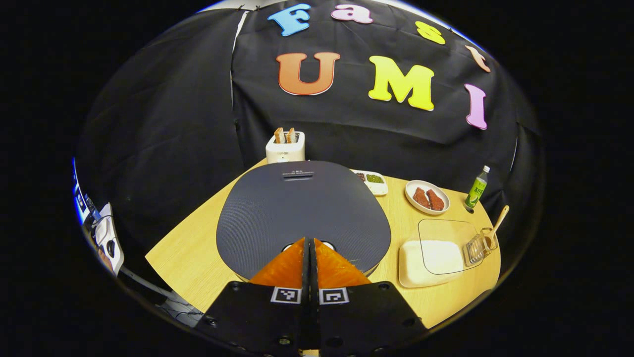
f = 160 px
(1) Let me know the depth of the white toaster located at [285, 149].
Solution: Roughly 0.443 meters
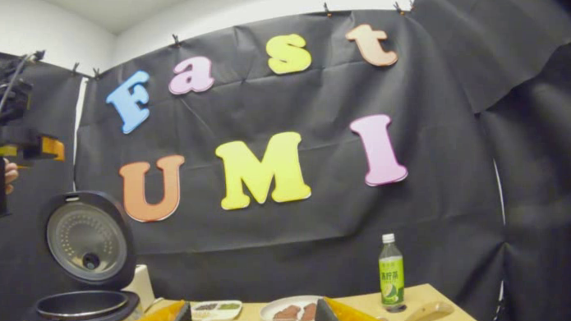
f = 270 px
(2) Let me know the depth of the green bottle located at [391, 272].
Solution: Roughly 0.559 meters
